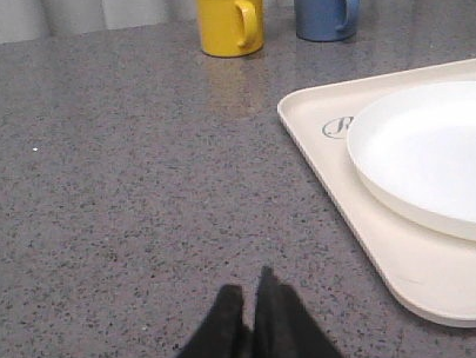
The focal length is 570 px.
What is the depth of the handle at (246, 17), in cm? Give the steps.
Real size ~ 4.4 cm
Endpoints: (246, 0), (248, 45)
Size in pixels = sqrt((248 - 246)**2 + (45 - 0)**2) = 45 px
Depth = focal length * real size / size in pixels = 570 * 4.4 / 45 = 55.7 cm
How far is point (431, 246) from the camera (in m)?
0.320
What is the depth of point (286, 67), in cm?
56.5
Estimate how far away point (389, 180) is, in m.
0.374
